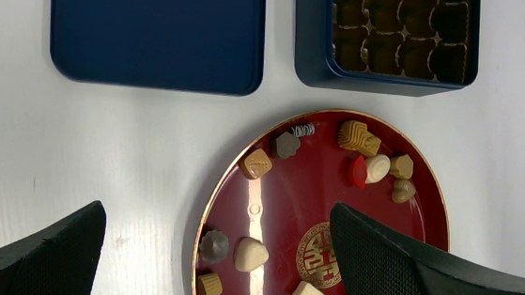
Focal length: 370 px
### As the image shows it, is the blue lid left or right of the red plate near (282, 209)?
left

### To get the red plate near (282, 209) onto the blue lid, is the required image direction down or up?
up

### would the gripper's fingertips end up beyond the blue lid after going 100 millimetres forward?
no

